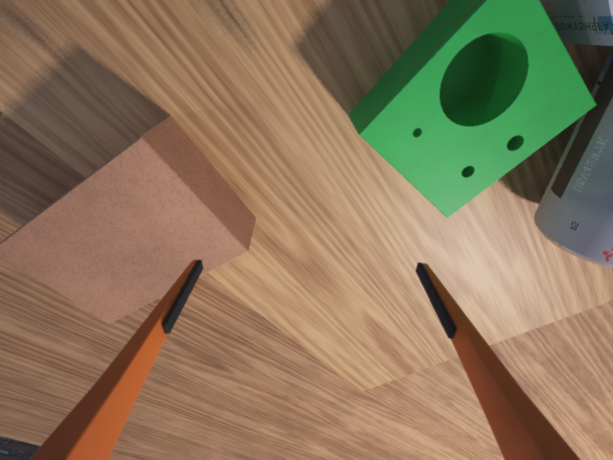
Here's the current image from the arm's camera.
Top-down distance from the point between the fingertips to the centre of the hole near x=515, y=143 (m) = 0.115
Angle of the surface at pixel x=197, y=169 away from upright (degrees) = 0
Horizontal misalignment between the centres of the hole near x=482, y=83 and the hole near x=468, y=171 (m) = 0.045
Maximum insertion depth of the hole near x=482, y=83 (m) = 0.034
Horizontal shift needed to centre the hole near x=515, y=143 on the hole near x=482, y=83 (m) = 0.039
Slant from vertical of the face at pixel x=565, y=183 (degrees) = 7
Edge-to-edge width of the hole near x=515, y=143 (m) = 0.008
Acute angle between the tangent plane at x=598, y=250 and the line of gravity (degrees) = 42
